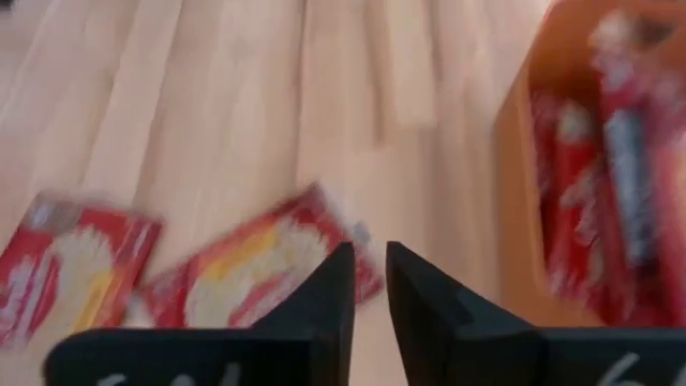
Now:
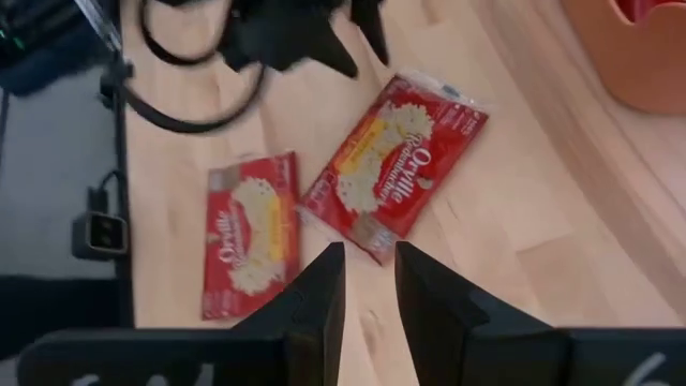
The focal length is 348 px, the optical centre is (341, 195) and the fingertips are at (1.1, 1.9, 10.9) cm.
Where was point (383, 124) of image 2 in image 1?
[275, 240]
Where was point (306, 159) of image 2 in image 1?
[172, 234]
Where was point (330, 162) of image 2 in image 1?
[196, 256]
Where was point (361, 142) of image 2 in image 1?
[242, 249]
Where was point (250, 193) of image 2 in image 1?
[79, 251]
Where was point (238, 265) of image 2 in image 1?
[12, 340]
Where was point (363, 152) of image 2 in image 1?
[239, 263]
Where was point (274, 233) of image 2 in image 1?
[84, 318]
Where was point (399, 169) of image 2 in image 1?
[269, 300]
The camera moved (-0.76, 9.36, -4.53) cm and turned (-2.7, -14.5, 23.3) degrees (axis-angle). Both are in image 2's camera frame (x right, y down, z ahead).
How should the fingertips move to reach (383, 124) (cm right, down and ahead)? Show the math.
In image 1: (275, 240)
Lens distortion: small
Without the rotation = (275, 240) rotated by (2.7, 14.5, -23.3) degrees = (381, 228)
Disparity in y = 228 − 124 = 104 px
Pixels from centre = 228 − 195 = 33 px
Depth = (focal length × move down − pixels from centre × move ahead) / disparity = (348 × 9.36 − 33 × (-4.53)) / 104 = (3257.28 − (-149.49)) / 104 = 3406.77 / 104 = 32.8 cm
Right of the camera = (x − centre x) × depth / focal length = (383 − 341) × 32.8 / 348 = 4.0 cm
Down from the camera = (y − centre y) × depth / focal length = (124 − 195) × 32.8 / 348 = -6.7 cm
From the fingertips = (right, down, depth) − fingertips = (4.0, -6.7, 32.8) − (1.1, 1.9, 10.9) = (2.9, -8.6, 21.9) cm
If I closed now, would that point be between the fingertips? no
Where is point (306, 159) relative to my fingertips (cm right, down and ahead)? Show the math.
In image 1: (172, 234)
Lens distortion: small
Without the rotation = (172, 234) rotated by (2.7, 14.5, -23.3) degrees = (292, 257)
Disparity in y = 257 − 159 = 98 px
Pixels from centre = 257 − 195 = 62 px
Depth = (focal length × move down − pixels from centre × move ahead) / disparity = (348 × 9.36 − 62 × (-4.53)) / 98 = (3257.28 − (-280.86)) / 98 = 3538.14 / 98 = 36.1 cm
Right of the camera = (x − centre x) × depth / focal length = (306 − 341) × 36.1 / 348 = -3.6 cm
Down from the camera = (y − centre y) × depth / focal length = (159 − 195) × 36.1 / 348 = -3.7 cm
From the fingertips = (right, down, depth) − fingertips = (-3.6, -3.7, 36.1) − (1.1, 1.9, 10.9) = (-4.7, -5.6, 25.2) cm
If I closed now, would that point be between the fingertips? no
